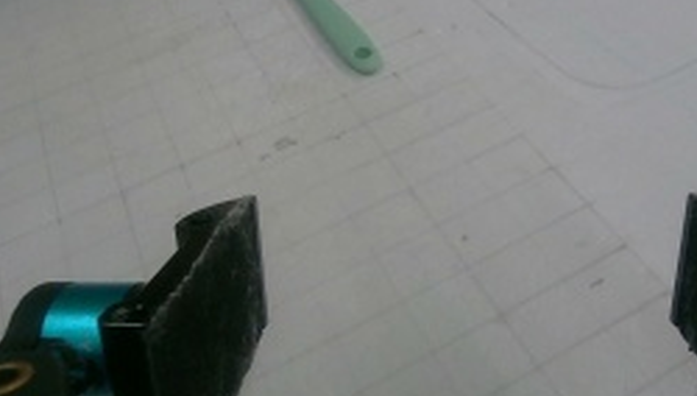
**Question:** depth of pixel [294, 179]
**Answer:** 22.9 cm

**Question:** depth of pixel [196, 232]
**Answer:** 9.1 cm

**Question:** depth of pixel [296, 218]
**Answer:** 21.7 cm

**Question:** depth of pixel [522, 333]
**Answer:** 17.5 cm

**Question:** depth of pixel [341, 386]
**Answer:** 17.5 cm

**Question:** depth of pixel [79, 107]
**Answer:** 27.8 cm

